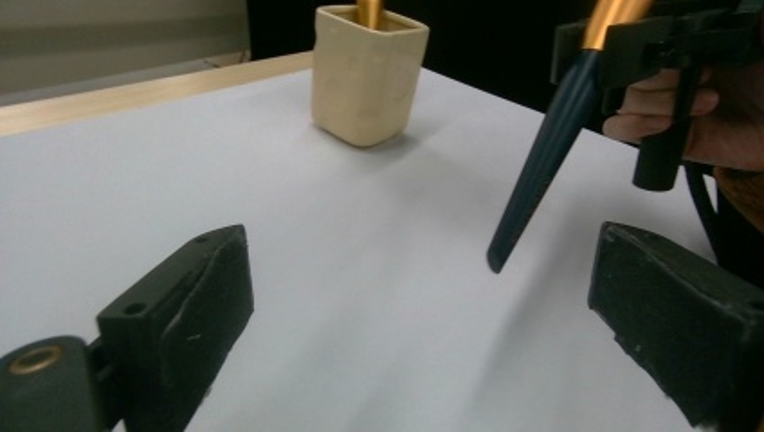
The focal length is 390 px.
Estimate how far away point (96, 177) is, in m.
0.281
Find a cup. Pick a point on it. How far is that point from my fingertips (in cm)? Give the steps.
Where the fingertips would meet: at (415, 242), depth ≈ 11.4 cm
Cup: at (366, 60), depth ≈ 32.2 cm
Ahead = object depth - fingertip depth = 32.2 - 11.4 = 20.8 cm
Right of the fingertips ≈ -2.3 cm
Down from the fingertips ≈ -13.6 cm
Straight-line distance = √(ahead² + right² + down²) = √(20.8² + (-2.3)² + (-13.6)²) = 25.0 cm
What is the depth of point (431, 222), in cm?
30.9
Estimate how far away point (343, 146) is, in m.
0.376
